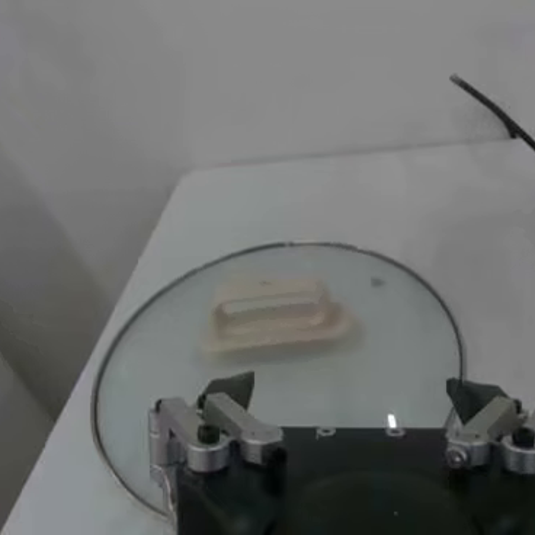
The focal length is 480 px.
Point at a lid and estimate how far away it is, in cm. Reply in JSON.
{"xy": [313, 314], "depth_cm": 34.7}
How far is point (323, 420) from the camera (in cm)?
32.8
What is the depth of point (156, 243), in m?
0.519
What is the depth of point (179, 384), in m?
0.359
